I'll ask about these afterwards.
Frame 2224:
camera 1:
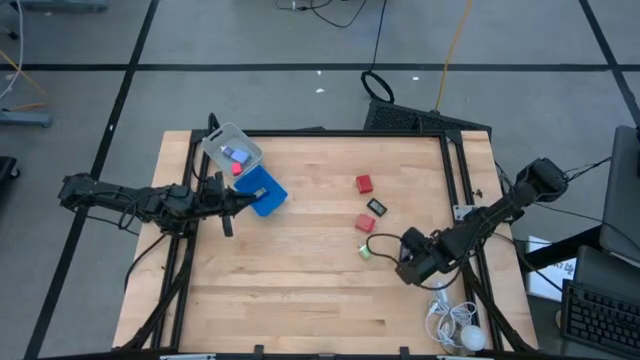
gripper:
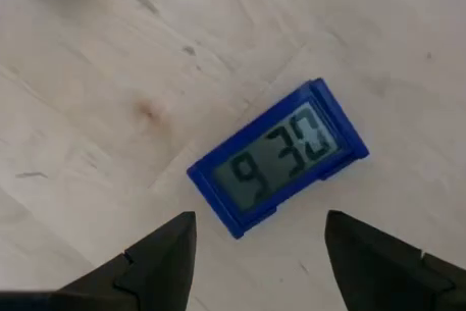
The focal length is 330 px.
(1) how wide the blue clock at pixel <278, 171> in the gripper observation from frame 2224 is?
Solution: 3.6cm
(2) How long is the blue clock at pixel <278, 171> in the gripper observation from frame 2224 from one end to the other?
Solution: 6.7cm
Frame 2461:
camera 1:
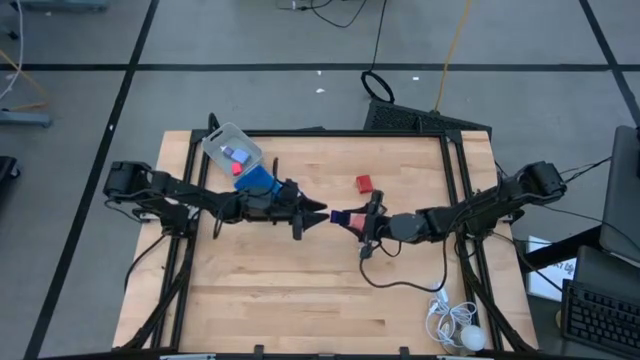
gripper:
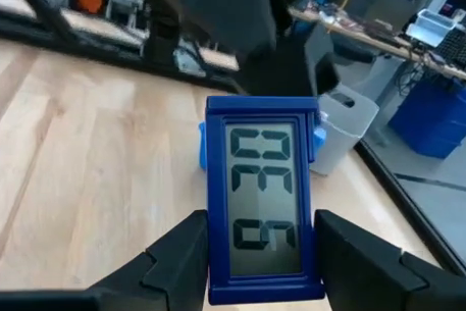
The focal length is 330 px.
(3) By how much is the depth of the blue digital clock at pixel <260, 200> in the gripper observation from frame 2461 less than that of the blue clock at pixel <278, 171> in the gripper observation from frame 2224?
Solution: 4.2cm
